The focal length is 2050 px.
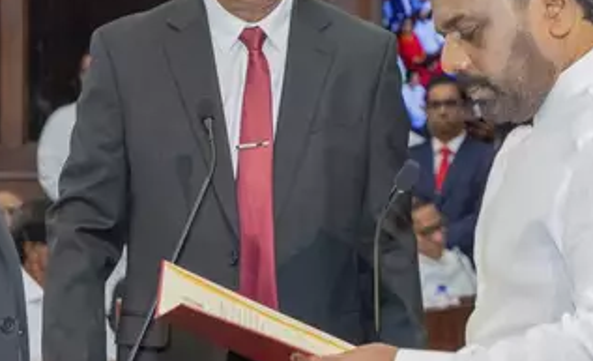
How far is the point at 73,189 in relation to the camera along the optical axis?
303 centimetres

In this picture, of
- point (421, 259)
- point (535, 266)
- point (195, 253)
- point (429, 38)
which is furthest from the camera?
point (429, 38)

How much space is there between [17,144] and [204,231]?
20.0 feet

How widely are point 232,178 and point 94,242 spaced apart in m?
0.23

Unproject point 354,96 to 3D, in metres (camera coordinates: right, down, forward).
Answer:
(0.09, -0.13, 3.08)

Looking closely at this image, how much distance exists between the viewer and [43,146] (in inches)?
323

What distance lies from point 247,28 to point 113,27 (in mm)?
217

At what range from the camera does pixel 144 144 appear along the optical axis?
304cm

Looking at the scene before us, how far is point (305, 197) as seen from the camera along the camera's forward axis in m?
3.02

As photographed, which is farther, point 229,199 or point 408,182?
point 229,199

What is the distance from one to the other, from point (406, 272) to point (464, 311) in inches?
117

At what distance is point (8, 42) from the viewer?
900 cm

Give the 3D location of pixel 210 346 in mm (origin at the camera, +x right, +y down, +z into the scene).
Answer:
(-126, 243, 3002)

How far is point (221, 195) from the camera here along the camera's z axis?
9.83 feet

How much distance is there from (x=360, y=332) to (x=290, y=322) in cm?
76

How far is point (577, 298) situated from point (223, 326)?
416mm

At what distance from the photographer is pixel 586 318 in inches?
83.1

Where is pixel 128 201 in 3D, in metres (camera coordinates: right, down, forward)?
(-0.25, 0.03, 3.07)

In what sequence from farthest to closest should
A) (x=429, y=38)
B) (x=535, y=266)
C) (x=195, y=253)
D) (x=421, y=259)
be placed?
(x=429, y=38)
(x=421, y=259)
(x=195, y=253)
(x=535, y=266)

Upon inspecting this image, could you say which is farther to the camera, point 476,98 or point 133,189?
point 133,189

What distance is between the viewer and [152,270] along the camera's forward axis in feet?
9.90

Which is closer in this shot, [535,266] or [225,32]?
[535,266]

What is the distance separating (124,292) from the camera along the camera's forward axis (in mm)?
3062
